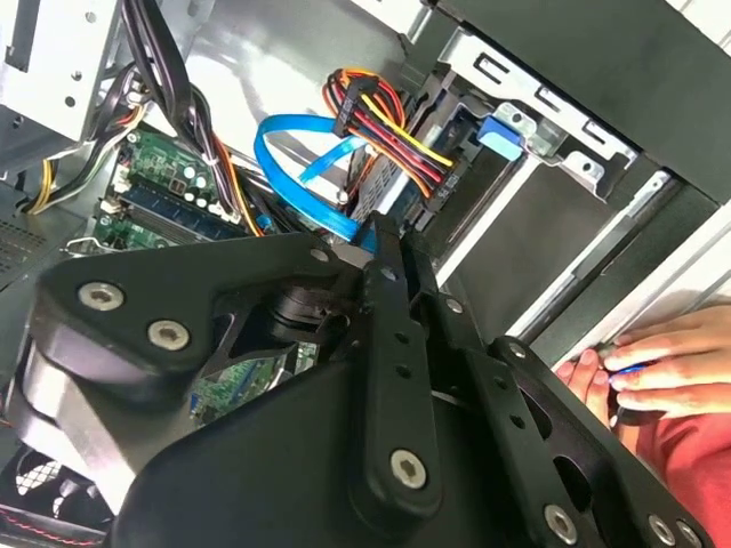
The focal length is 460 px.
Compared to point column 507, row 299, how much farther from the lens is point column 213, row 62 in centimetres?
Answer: 4.9
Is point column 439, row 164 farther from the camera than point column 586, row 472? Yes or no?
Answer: yes
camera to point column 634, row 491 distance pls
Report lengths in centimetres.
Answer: 8.2
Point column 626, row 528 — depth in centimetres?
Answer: 7.6
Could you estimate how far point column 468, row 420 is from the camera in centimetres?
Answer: 8.7
